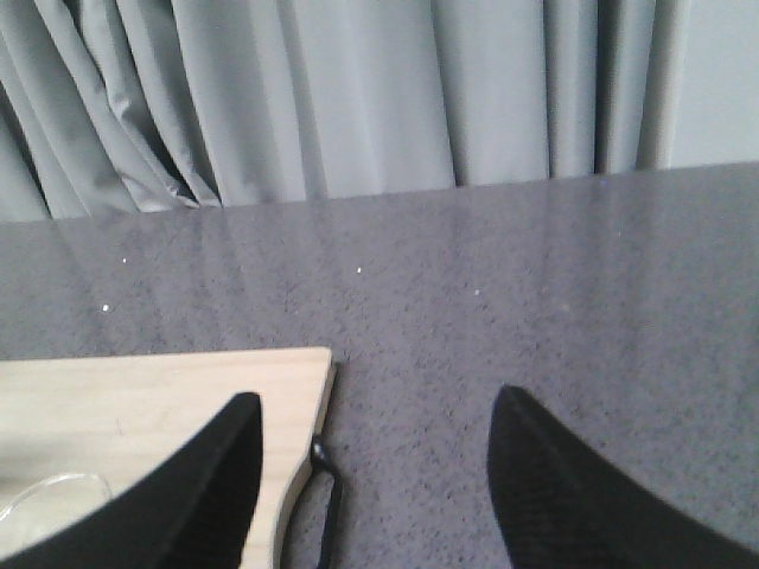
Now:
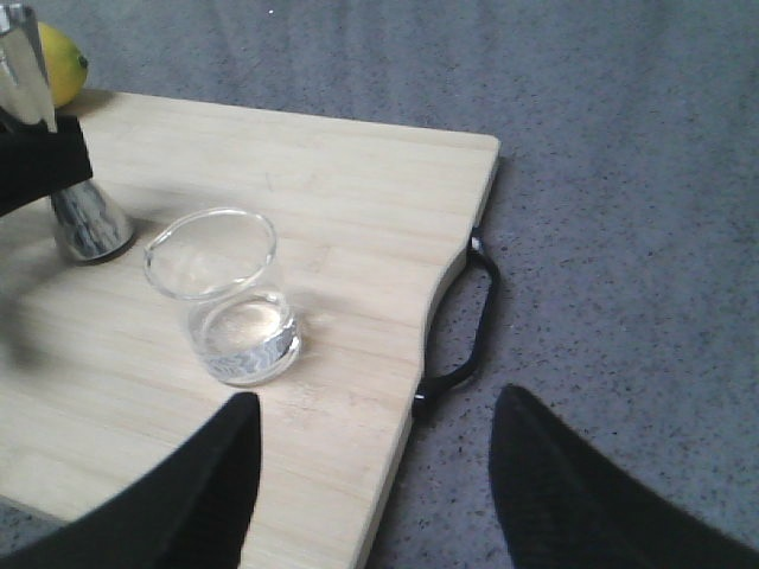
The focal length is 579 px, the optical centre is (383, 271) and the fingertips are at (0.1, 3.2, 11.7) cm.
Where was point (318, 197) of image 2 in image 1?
[168, 434]
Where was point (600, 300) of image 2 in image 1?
[430, 479]
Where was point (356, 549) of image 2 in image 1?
out of view
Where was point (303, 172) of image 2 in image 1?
[153, 411]
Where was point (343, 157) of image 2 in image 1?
[191, 390]
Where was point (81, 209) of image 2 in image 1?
out of view
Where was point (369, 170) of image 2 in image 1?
[216, 399]
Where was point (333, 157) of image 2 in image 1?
[182, 392]
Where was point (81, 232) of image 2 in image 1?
out of view
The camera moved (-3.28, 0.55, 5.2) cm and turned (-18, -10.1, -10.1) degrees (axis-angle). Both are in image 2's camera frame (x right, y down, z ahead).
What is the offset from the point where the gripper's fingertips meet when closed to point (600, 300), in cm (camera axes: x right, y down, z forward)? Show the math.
Same point in image 1: (430, 479)
Lens distortion: small
Corrected for the turn = (430, 479) rotated by (18, 10.1, 10.1) degrees = (509, 305)
Parallax in x = 509 − 600 = -91 px
Pixels from centre = 509 − 383 = 126 px
Depth = (focal length × move right − pixels from centre × move ahead) ÷ parallax = (579 × (-3.28) − 126 × 5.2) ÷ (-91) = (-1899.12 − 655.2) ÷ (-91) = -2554.32 ÷ (-91) = 28.1 cm
Right of the camera = (x − centre x) × depth ÷ focal length = (600 − 383) × 28.1 ÷ 579 = 10.5 cm
Down from the camera = (y − centre y) × depth ÷ focal length = (300 − 271) × 28.1 ÷ 579 = 1.4 cm
From the fingertips = (right, down, depth) − fingertips = (10.5, 1.4, 28.1) − (0.1, 3.2, 11.7) = (10.4, -1.8, 16.4) cm
Would closing now pinch that exact spot? no
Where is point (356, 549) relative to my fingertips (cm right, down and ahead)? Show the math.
Same point in image 1: out of view, so can't triangulate
Depth ≈ 19.5 cm
Right of the camera = (x − centre x) × depth ÷ focal length = (356 − 383) × 19.5 ÷ 579 = -0.9 cm
Down from the camera = (y − centre y) × depth ÷ focal length = (549 − 271) × 19.5 ÷ 579 = 9.4 cm
From the fingertips = (right, down, depth) − fingertips = (-0.9, 9.4, 19.5) − (0.1, 3.2, 11.7) = (-1.0, 6.2, 7.8) cm
Would closing now pinch that exact spot? no
